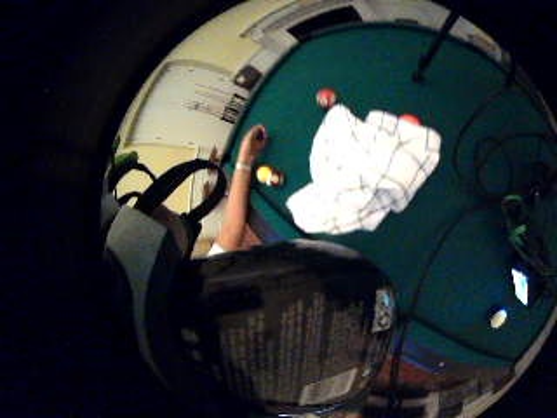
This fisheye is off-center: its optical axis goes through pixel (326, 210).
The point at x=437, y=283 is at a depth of 8.5 in.
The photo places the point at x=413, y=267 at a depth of 10.0 in.
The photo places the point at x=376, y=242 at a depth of 11.6 in.
